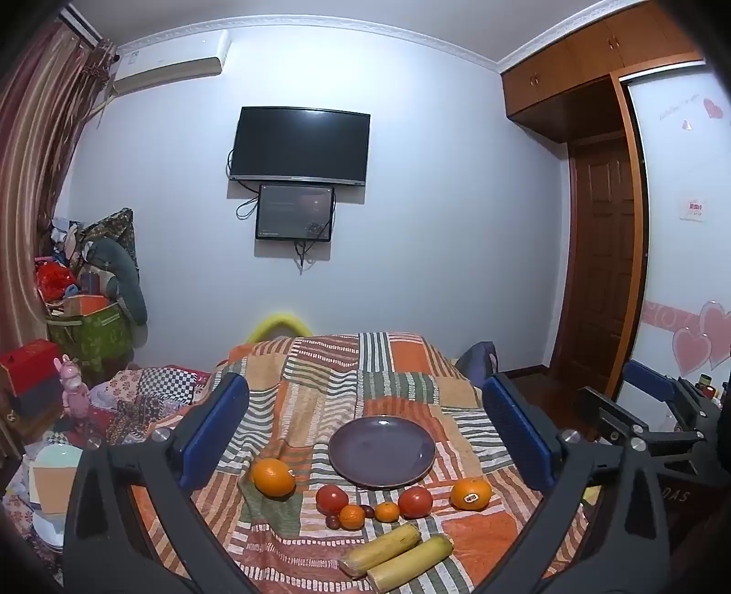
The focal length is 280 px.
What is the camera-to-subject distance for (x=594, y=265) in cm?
158.6

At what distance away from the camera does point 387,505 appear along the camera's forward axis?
12.07 inches

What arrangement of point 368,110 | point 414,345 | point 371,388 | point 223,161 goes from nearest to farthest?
point 371,388
point 414,345
point 223,161
point 368,110

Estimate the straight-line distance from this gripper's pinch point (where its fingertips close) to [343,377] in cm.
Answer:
62.6

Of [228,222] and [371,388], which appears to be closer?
[371,388]

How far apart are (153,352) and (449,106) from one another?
246.4 centimetres

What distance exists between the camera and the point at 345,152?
1356mm

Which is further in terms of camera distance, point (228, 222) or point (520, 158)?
point (520, 158)

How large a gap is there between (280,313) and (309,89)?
1325 mm

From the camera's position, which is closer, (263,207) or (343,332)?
(263,207)

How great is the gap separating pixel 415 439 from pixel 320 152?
136.4 centimetres

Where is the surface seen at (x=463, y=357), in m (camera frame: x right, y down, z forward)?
(0.611, 0.402, 1.681)

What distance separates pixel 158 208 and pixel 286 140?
83.0 cm

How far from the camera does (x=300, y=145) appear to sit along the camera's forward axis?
50.94 inches

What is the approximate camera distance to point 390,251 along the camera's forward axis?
158.3 cm

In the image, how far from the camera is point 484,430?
1.700 feet

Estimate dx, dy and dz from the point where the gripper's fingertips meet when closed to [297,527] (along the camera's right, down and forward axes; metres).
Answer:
(-0.093, 0.278, 0.143)

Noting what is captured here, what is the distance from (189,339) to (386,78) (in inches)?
78.18

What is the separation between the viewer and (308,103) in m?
1.316

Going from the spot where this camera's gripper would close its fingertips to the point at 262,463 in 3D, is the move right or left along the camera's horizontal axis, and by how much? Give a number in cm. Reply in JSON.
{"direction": "left", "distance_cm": 15.9}

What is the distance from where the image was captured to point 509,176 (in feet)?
5.540

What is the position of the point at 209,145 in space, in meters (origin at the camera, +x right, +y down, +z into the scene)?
(-0.882, -0.838, 1.231)

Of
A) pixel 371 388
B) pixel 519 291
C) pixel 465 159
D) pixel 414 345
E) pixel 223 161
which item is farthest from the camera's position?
pixel 519 291

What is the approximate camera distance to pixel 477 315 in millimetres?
1803

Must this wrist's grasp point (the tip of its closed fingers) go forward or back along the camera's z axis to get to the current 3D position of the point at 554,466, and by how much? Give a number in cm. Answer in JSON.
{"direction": "back", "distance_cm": 7.1}

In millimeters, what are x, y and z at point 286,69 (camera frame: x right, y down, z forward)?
(-482, -1357, 1235)

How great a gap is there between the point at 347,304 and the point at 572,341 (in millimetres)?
1794
